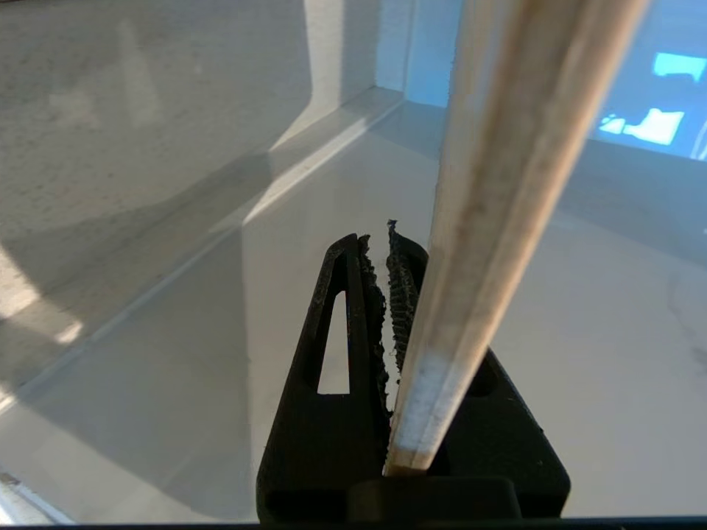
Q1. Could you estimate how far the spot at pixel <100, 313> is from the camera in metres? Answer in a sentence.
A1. It's 0.296 m away.

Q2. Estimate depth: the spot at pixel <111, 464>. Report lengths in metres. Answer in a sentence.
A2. Its depth is about 0.237 m.

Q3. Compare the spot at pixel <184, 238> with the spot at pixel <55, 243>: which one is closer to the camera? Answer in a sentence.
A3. I'd say the spot at pixel <55, 243>.

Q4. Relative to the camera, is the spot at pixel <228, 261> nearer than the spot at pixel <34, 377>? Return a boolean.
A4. False

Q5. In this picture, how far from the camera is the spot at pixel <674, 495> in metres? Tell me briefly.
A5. 0.250 m from the camera.

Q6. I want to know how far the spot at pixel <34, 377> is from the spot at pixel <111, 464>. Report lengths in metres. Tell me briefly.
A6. About 0.074 m.

